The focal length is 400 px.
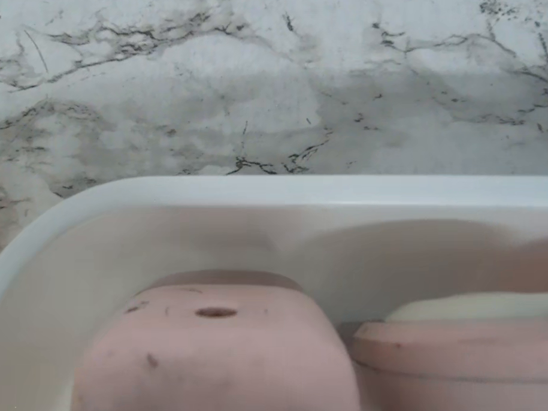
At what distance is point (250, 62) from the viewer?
0.200 metres

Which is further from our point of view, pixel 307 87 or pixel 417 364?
pixel 307 87

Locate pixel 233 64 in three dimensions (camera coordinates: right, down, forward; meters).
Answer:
(-0.021, -0.065, 0.199)

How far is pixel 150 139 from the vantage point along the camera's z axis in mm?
186

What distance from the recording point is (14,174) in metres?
0.177

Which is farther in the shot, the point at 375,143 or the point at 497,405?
the point at 375,143

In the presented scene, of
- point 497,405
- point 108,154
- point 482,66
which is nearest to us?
point 497,405

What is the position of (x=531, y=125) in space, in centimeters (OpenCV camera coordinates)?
(11.2, -3.3, 20.0)

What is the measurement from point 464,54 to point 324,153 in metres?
0.081

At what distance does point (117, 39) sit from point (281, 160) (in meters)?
0.104

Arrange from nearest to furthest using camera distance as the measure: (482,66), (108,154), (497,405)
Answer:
(497,405) → (108,154) → (482,66)

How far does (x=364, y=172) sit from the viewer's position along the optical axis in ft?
0.617

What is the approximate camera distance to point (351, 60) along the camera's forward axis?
0.204 m

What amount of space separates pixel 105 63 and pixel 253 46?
0.075 meters

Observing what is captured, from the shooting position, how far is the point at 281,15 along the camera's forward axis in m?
0.208

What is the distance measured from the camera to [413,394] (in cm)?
9.0

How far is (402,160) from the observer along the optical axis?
191mm

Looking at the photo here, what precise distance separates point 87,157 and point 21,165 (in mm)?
33

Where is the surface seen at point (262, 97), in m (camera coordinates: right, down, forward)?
(-0.007, -0.048, 0.195)

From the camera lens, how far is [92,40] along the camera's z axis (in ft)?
0.650

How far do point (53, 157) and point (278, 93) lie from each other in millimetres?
112

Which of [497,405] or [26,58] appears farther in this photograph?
[26,58]

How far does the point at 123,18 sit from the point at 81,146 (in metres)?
0.069
